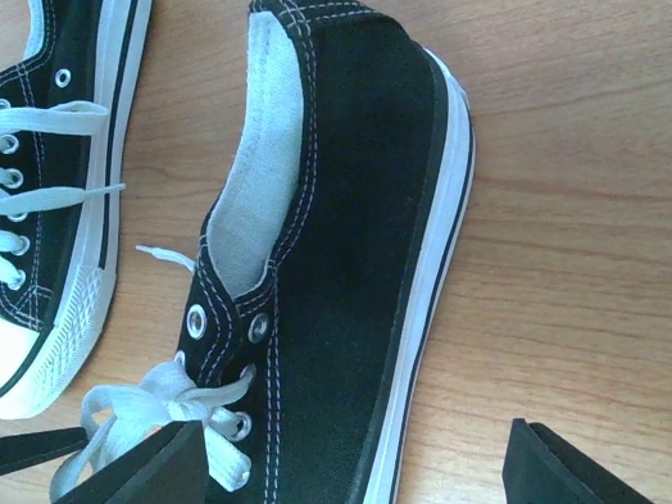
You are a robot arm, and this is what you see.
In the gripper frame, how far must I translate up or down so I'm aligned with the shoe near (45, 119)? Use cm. 3.7 cm up
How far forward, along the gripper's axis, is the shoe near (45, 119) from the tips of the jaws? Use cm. approximately 14.8 cm
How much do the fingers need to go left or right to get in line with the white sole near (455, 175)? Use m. 0.030 m to the right
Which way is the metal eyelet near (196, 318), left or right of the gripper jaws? left
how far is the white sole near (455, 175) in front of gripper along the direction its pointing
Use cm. approximately 7.9 cm
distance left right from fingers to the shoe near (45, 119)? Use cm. 13.5 cm to the left
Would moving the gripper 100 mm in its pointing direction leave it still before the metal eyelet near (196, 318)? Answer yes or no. no
